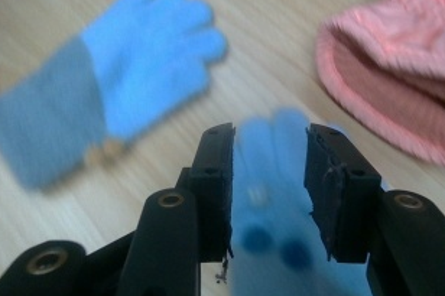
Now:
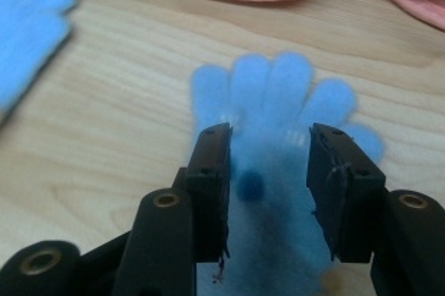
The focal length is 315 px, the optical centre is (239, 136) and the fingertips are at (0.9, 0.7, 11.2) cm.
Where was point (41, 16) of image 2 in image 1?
[189, 60]
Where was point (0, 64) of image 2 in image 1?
[138, 96]
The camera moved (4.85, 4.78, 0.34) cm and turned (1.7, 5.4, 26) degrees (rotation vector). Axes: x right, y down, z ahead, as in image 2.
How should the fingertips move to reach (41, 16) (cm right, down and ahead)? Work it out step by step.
Match in image 1: (189, 60)
Lens distortion: small
With the camera's turn undone = (189, 60) rotated by (-1.7, -5.4, -26) degrees = (132, 105)
Parallax in x = 132 - 41 = 91 px
Pixels from centre = 132 - 239 = -107 px
Depth = (focal length * move right - pixels from centre * move ahead) / parallax = (315 * 4.85 - (-107) * 0.34) / 91 = (1527.75 - (-36.38)) / 91 = 1564.13 / 91 = 17.2 cm
Right of the camera ~ -10.9 cm
Down from the camera ~ -6.7 cm
From the fingertips = (right, down, depth) - fingertips = (-10.9, -6.7, 17.2) - (0.9, 0.7, 11.2) = (-11.8, -7.4, 6.0) cm
Between the fingers? no
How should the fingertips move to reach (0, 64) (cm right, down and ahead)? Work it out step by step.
Match in image 1: (138, 96)
Lens distortion: small
With the camera's turn undone = (138, 96) rotated by (-1.7, -5.4, -26) degrees = (100, 161)
Parallax in x = 100 - 0 = 100 px
Pixels from centre = 100 - 239 = -139 px
Depth = (focal length * move right - pixels from centre * move ahead) / parallax = (315 * 4.85 - (-139) * 0.34) / 100 = (1527.75 - (-47.26)) / 100 = 1575.01 / 100 = 15.8 cm
Right of the camera = (x - centre x) * depth / focal length = (0 - 239) * 15.8 / 315 = -12.0 cm
Down from the camera = (y - centre y) * depth / focal length = (64 - 136) * 15.8 / 315 = -3.6 cm
From the fingertips = (right, down, depth) - fingertips = (-12.0, -3.6, 15.8) - (0.9, 0.7, 11.2) = (-12.9, -4.3, 4.6) cm
Between the fingers? no
